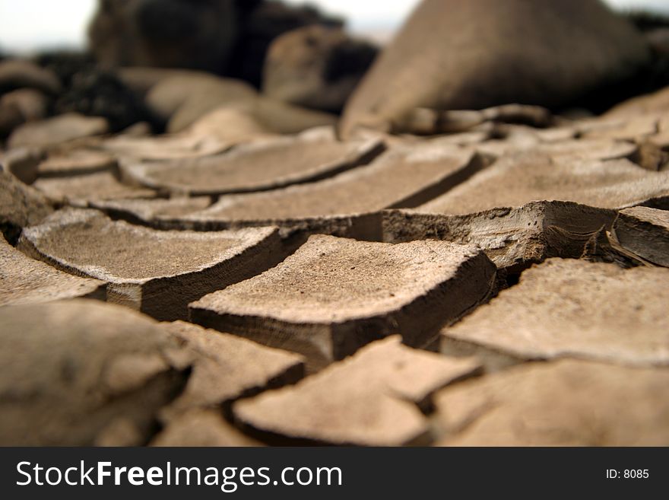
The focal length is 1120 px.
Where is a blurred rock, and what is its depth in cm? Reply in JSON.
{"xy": [211, 97], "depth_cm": 108.1}
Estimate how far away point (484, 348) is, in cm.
47.2
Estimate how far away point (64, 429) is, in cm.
44.8
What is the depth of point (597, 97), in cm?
93.0
